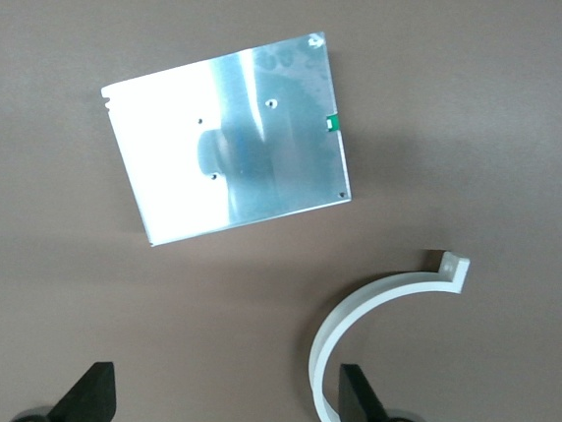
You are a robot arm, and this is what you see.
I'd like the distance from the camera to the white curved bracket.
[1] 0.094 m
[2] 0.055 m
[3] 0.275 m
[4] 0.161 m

3

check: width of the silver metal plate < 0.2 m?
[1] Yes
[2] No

1

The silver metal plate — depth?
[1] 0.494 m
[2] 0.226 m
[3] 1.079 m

2

